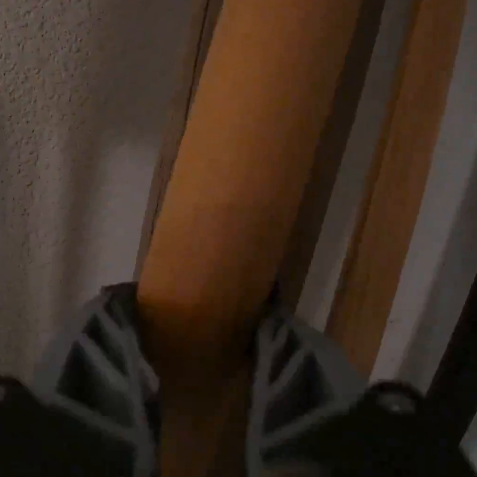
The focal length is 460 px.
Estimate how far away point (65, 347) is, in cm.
8.8
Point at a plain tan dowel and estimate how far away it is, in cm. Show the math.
Position in the image: (401, 163)
Edges: (397, 66), (450, 78)
Size in the image = sqrt((450 - 397)^2 + (78 - 66)^2) = 54 px
True size ≈ 2.1 cm
Distance = focal length * true size / size in the image = 460 * 2.1 / 54 = 17.9 cm
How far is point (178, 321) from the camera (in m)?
0.100
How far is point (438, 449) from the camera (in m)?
0.063
